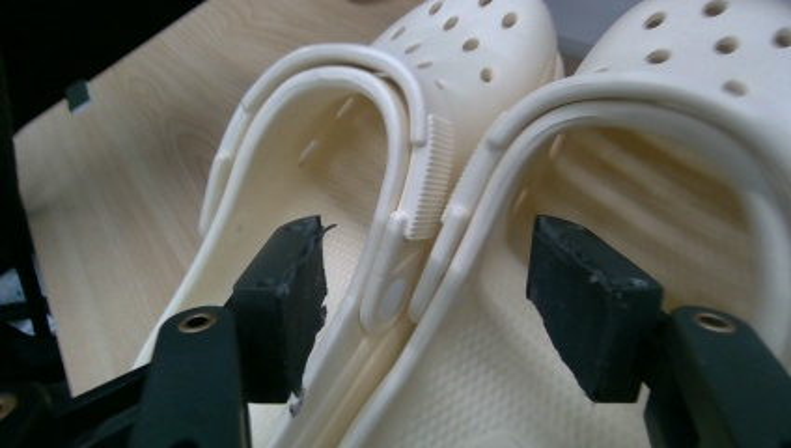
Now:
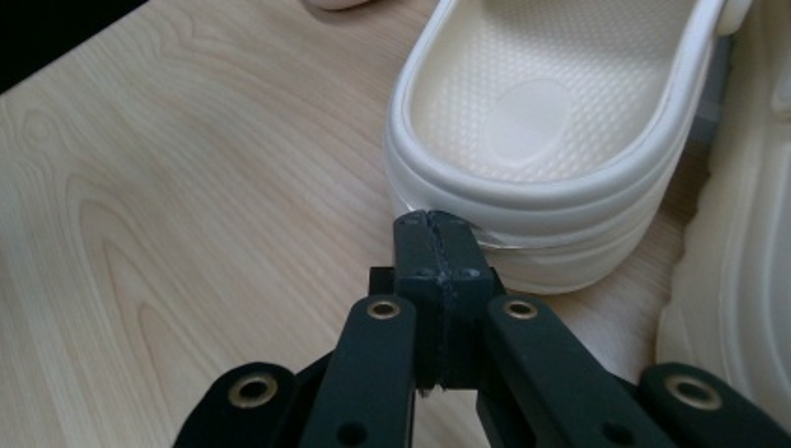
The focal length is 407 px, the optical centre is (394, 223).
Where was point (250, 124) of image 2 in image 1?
hidden
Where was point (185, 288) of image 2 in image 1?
hidden
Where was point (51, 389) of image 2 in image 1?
[170, 244]
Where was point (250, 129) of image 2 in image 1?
hidden
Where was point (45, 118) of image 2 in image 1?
[145, 82]
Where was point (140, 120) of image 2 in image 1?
[217, 79]
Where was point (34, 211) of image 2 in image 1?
[144, 143]
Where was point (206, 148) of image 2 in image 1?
hidden
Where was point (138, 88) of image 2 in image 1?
[213, 57]
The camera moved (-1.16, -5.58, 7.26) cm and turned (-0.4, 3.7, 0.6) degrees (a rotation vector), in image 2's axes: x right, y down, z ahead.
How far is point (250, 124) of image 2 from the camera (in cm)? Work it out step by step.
Same point in image 1: hidden, so can't triangulate
Estimated depth: about 22.6 cm
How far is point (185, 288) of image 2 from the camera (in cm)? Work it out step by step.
Same point in image 1: hidden, so can't triangulate
Estimated depth: about 17.8 cm
